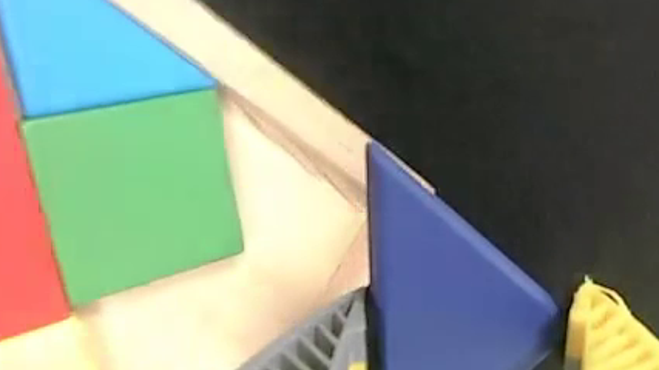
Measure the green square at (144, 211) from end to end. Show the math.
Physical size ~ 3.5 cm
Endpoints: (118, 106), (160, 276)
Apparent size = sqrt((160 - 118)**2 + (276 - 106)**2) = 175 px
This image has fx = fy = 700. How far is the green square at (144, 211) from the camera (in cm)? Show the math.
Depth = focal length * physical size / apparent size = 700 * 3.5 / 175 = 14.0 cm
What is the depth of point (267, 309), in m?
0.161
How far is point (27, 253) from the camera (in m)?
0.131
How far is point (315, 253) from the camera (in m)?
0.168
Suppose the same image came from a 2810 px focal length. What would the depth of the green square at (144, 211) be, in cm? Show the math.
Depth = focal length * physical size / apparent size = 2810 * 3.5 / 175 = 56.2 cm
